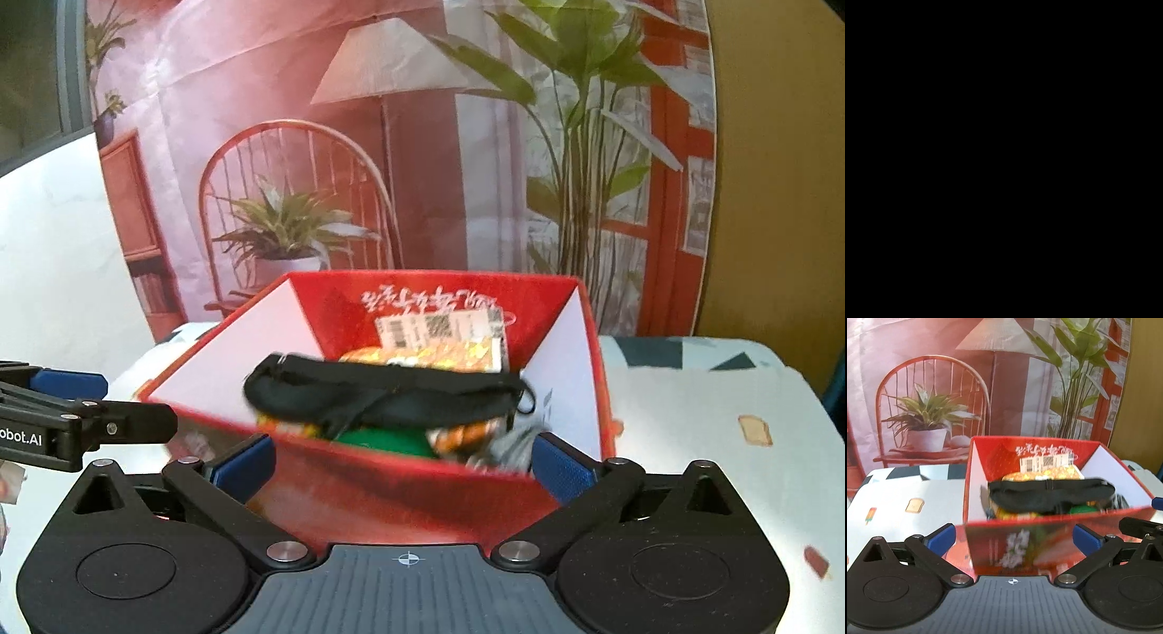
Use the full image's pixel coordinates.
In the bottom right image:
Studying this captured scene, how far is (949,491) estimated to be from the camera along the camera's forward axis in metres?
0.408

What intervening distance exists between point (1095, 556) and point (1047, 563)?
0.205 metres

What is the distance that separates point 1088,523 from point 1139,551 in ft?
0.463

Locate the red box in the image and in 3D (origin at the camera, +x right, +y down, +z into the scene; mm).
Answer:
(1117, 473), at (228, -6, 315)

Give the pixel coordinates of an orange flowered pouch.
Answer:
(1042,475)

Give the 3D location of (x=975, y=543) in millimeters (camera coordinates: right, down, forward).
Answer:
(-35, 78, 198)

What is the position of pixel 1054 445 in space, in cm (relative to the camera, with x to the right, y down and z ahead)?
(10.9, -6.6, 38.1)

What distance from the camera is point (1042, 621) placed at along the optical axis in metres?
0.038

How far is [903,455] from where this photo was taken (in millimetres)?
598

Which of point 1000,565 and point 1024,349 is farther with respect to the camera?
point 1024,349

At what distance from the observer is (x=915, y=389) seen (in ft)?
1.548

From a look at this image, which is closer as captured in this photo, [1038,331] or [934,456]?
[1038,331]

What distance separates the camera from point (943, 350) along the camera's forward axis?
1.366 feet

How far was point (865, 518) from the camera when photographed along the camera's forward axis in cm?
31.0

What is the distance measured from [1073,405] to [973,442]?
16.50 inches

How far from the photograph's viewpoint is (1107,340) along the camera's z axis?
41.8cm

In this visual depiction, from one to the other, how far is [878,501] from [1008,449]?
13.31 inches

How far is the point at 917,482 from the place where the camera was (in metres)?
0.429

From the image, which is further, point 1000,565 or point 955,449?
point 955,449

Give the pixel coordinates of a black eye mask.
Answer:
(1051, 494)
